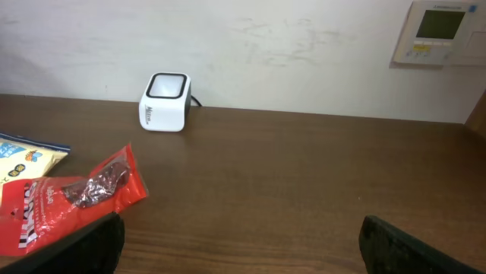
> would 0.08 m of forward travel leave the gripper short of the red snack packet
Yep
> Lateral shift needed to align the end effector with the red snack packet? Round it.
Left 0.21 m
